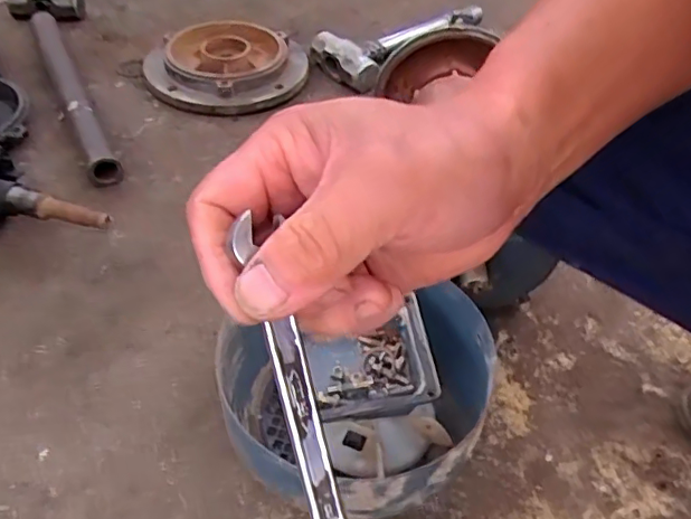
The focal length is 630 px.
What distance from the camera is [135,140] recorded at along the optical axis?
818 millimetres

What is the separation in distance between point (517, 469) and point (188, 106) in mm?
648

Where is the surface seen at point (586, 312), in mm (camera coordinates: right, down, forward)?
(251, 55, 653)

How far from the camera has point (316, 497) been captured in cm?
20.1

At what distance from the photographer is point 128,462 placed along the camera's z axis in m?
0.508

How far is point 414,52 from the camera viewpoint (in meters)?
0.715

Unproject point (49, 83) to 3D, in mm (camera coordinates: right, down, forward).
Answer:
(-423, -252, 895)

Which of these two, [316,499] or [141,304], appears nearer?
[316,499]

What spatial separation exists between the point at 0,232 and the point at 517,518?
59.9 cm

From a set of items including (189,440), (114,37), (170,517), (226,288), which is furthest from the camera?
(114,37)

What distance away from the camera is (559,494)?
0.517 meters

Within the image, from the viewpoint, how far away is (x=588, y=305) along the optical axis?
660mm

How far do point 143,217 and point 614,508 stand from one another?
55.1 centimetres

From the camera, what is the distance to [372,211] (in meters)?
0.190

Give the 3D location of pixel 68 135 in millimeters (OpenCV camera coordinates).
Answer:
(-368, -164, 831)

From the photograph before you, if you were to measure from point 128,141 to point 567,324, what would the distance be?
23.12 inches

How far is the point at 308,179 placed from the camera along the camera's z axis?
0.686ft

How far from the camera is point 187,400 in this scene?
57.3 centimetres

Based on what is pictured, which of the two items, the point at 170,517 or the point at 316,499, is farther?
the point at 170,517

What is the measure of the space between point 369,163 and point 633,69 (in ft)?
0.482

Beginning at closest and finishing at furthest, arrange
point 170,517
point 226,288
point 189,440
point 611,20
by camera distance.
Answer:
1. point 226,288
2. point 611,20
3. point 170,517
4. point 189,440

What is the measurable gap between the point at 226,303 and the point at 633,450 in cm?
47.8

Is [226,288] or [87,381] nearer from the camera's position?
[226,288]
